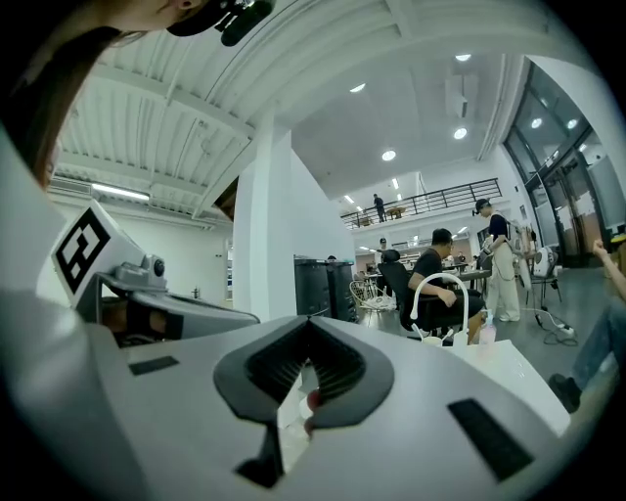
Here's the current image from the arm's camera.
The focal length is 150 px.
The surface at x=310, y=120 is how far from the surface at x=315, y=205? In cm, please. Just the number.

314.1

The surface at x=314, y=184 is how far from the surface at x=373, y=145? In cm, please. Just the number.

326.2

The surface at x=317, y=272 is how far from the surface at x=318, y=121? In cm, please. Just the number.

468.6

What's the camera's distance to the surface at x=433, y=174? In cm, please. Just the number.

441.8

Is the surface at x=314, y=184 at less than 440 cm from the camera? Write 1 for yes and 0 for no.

1

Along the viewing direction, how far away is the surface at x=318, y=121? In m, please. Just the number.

3.747

